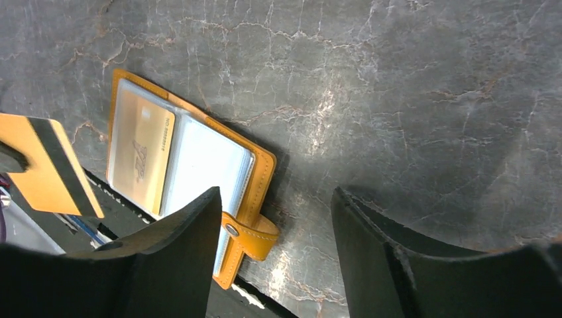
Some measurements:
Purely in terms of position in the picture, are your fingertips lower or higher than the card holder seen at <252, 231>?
higher
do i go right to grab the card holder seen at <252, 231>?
no
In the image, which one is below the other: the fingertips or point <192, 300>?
point <192, 300>
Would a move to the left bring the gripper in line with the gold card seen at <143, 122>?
yes
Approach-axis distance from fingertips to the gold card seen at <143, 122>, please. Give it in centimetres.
7.1
